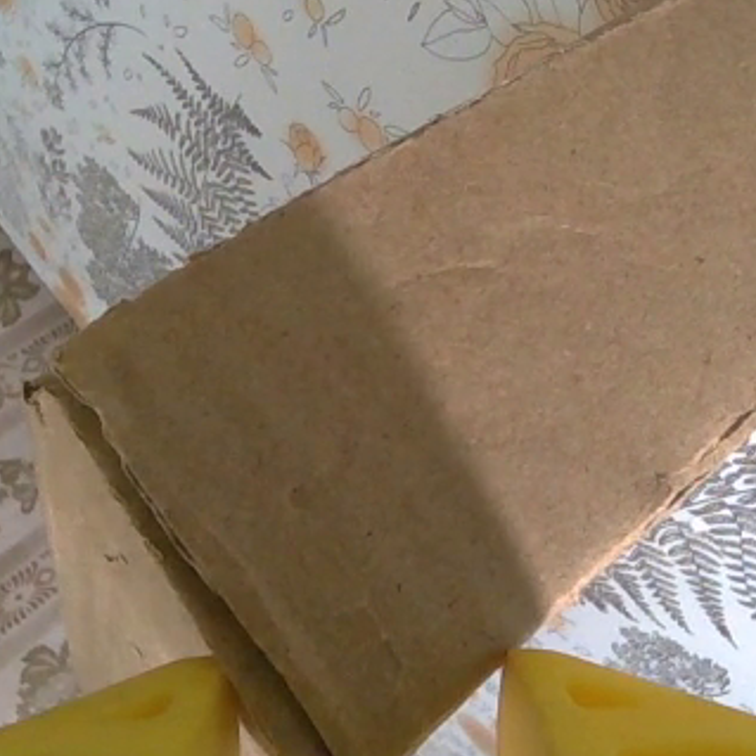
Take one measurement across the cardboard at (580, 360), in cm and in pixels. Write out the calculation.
Actual span ≈ 5.0 cm
Endpoints: (380, 157), (695, 478)
Span in the image = √((695 - 380)² + (478 - 157)²) = 450 px
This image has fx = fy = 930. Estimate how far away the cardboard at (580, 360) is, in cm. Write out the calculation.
Distance = focal length · actual span / span in the image = 930 · 5.0 / 450 = 10.3 cm
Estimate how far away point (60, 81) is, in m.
0.45
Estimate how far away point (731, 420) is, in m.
0.11
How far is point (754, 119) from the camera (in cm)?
12.4
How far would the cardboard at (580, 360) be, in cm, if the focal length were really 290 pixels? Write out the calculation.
Distance = focal length · actual span / span in the image = 290 · 5.0 / 450 = 3.2 cm
